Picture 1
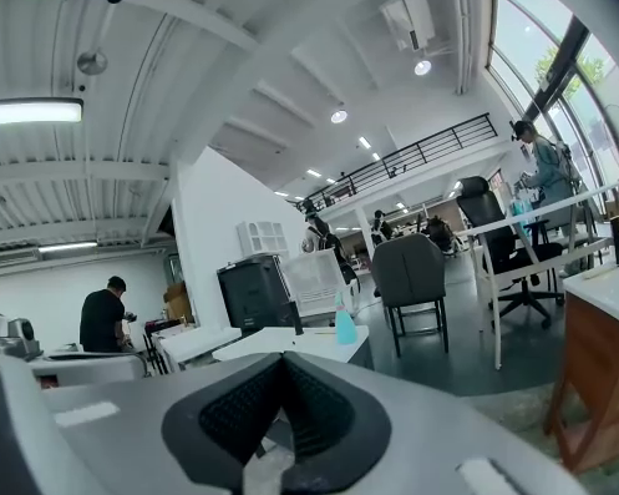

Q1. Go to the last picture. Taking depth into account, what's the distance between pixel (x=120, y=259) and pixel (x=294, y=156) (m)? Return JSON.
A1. {"result_m": 6.4}

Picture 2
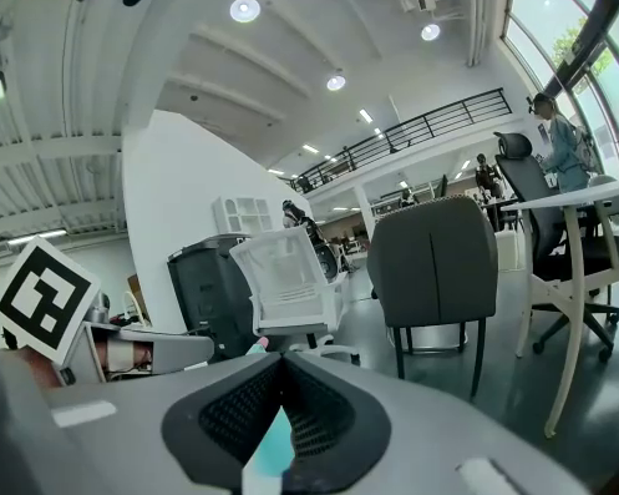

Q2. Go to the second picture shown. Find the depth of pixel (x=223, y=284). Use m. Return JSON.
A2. {"result_m": 1.2}

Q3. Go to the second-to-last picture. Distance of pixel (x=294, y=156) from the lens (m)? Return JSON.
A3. {"result_m": 6.7}

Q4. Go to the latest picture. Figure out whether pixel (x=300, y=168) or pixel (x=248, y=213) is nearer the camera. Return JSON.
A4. {"result": "pixel (x=248, y=213)"}

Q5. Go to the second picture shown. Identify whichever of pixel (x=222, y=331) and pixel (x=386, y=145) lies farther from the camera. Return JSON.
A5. {"result": "pixel (x=386, y=145)"}

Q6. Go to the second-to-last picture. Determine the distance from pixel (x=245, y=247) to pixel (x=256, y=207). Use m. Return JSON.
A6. {"result_m": 1.0}

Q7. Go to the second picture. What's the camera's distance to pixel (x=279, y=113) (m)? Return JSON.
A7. {"result_m": 5.5}

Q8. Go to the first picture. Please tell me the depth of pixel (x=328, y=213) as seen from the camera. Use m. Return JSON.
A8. {"result_m": 6.3}

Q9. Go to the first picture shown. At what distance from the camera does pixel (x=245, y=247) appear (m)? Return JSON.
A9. {"result_m": 3.1}

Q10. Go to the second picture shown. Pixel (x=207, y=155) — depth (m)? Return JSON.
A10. {"result_m": 2.6}

